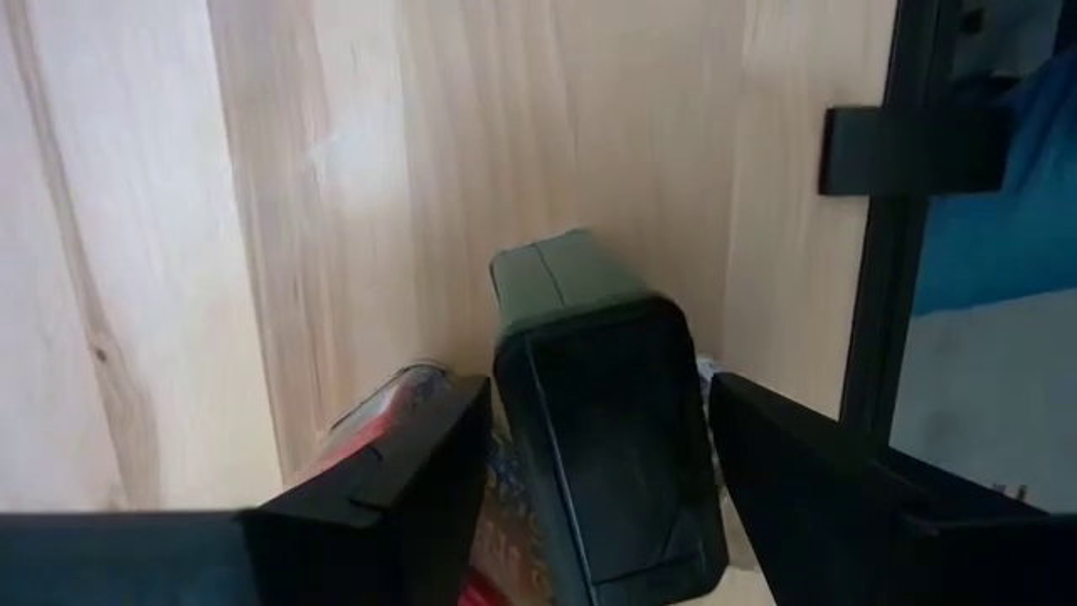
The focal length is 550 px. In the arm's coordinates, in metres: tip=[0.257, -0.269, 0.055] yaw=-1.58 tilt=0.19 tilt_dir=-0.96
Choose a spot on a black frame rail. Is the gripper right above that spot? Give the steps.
Black frame rail: pixel (875, 253)
Spot straight below the gripper: (593, 403)
Error right in the picture: about 0.102 m
Error up in the picture: about 0.021 m
Picture right, in the arm's axes = (cos(yaw), sin(yaw)) = (cos(-1.58), sin(-1.58)) = (-0.009, -1.000)
Picture up, in the arm's axes = (-sin(yaw), cos(yaw)) = (1.000, -0.009)
Move = error right * picture right + error up * picture up = 0.102 * (-0.009, -1.000) + 0.021 * (1.000, -0.009) = (0.020, -0.102) m
Goal = tip + move = (0.257, -0.269) + (0.020, -0.102) = (0.277, -0.371) m
Distance to move = sqrt(0.020^2 + (-0.102)^2) = 0.104 m
Lined up (within 0.02 m)? 0.104 >= 0.02, so no
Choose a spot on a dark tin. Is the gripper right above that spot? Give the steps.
Dark tin: pixel (599, 440)
Spot straight below the gripper: (593, 403)
Error right in the picture: about -0.004 m
Error up in the picture: about 0.004 m
Picture right, in the arm's axes = (cos(yaw), sin(yaw)) = (cos(-1.58), sin(-1.58)) = (-0.009, -1.000)
Picture up, in the arm's axes = (-sin(yaw), cos(yaw)) = (1.000, -0.009)
Move = error right * picture right + error up * picture up = -0.004 * (-0.009, -1.000) + 0.004 * (1.000, -0.009) = (0.004, 0.004) m
Goal = tip + move = (0.257, -0.269) + (0.004, 0.004) = (0.261, -0.265) m
Distance to move = sqrt(0.004^2 + 0.004^2) = 0.006 m
Lined up (within 0.02 m)? 0.006 < 0.02, so yes
